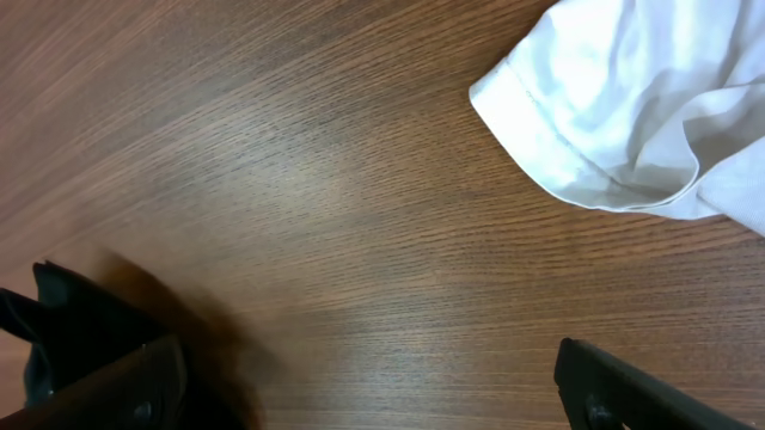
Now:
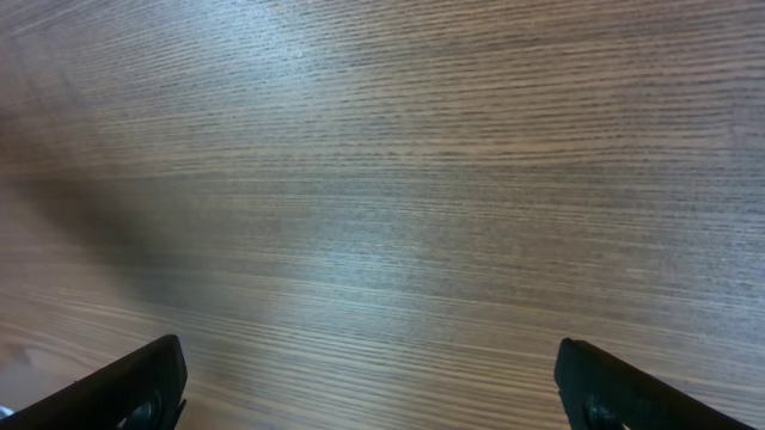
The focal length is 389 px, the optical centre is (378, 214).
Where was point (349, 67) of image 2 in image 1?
[217, 260]
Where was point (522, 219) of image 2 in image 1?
[349, 346]
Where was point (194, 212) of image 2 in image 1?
hidden
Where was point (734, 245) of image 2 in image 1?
[479, 347]
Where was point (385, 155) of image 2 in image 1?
[254, 313]
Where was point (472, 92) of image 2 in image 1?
[287, 267]
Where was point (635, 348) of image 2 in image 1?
out of view
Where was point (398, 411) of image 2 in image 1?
out of view
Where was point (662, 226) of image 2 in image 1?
[431, 340]
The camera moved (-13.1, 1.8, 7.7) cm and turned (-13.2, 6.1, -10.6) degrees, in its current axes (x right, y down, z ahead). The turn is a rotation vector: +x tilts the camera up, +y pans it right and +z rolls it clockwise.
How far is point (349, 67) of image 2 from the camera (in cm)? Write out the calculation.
In image 1: (217, 260)
Lens distortion: small
Without the rotation = (217, 260) rotated by (13.2, -6.1, 10.6) degrees = (167, 134)
Shift in x = 167 - 349 = -182 px
Pixels from centre = 167 - 378 = -211 px
Depth = (focal length * move right - pixels from centre * move ahead) / shift = (389 * (-13.1) - (-211) * 7.7) / (-182) = (-5095.9 - (-1624.7)) / (-182) = -3471.2 / (-182) = 19.1 cm
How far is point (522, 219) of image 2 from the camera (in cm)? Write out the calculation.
In image 1: (349, 346)
Lens distortion: small
Without the rotation = (349, 346) rotated by (13.2, -6.1, 10.6) degrees = (294, 242)
Shift in x = 294 - 522 = -228 px
Pixels from centre = 294 - 378 = -84 px
Depth = (focal length * move right - pixels from centre * move ahead) / shift = (389 * (-13.1) - (-84) * 7.7) / (-228) = (-5095.9 - (-646.8)) / (-228) = -4449.1 / (-228) = 19.5 cm
